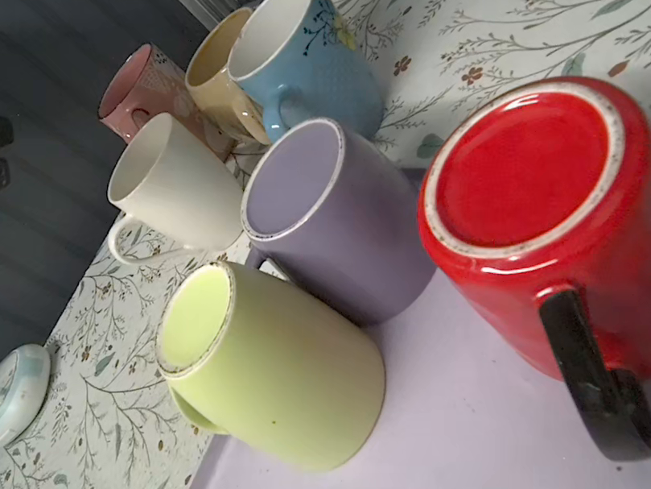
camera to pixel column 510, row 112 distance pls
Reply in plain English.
Somewhere near 21.3cm.

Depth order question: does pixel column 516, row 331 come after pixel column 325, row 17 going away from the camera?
No.

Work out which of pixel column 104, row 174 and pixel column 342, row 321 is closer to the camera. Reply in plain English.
Pixel column 342, row 321 is nearer the lens.

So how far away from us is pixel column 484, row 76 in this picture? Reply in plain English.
36.7cm or so.

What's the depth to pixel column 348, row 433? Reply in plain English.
I'd estimate 27.9cm.

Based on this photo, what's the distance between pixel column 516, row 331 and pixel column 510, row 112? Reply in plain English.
7.8cm

